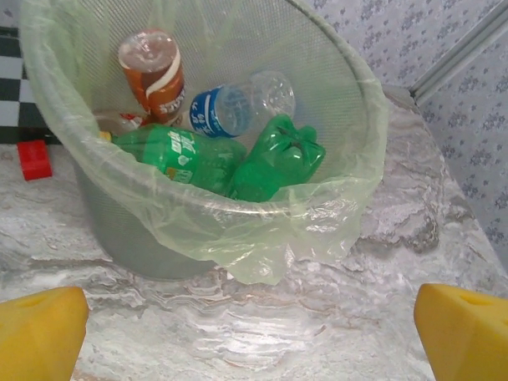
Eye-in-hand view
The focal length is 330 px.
From which side should air be blown at the small red block at column 35, row 164 to move it away from the photo's middle, right or left? -> right
To tap the small red block at column 35, row 164 on the edge nearest to the gripper, which edge should the gripper aim for, right or left as seen by the camera? -> right
